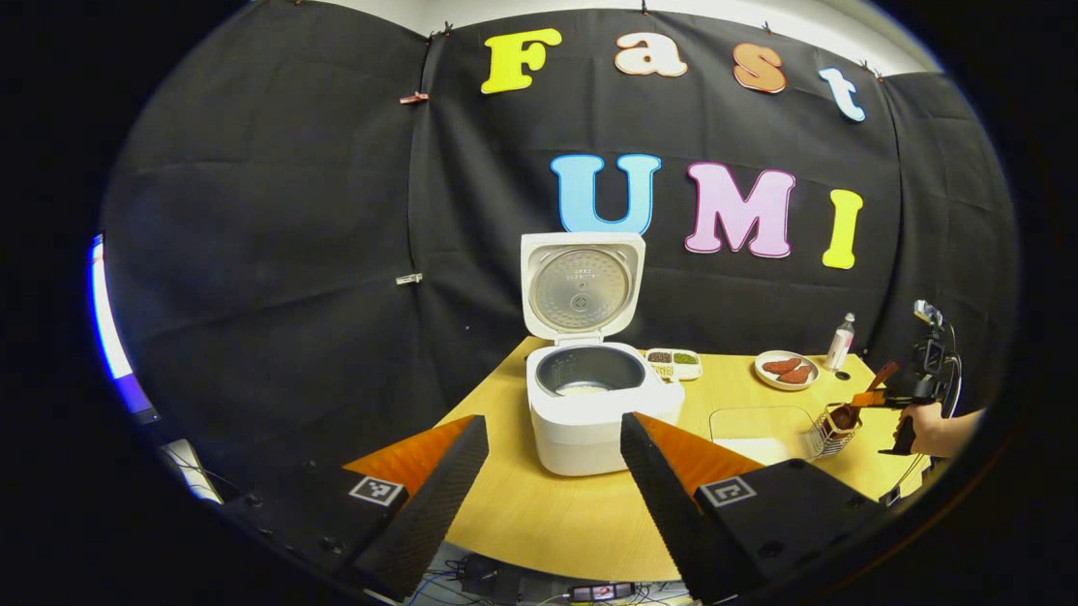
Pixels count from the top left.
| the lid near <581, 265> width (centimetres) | 23.0 |
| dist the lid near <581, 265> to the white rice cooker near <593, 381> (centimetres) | 28.8 |
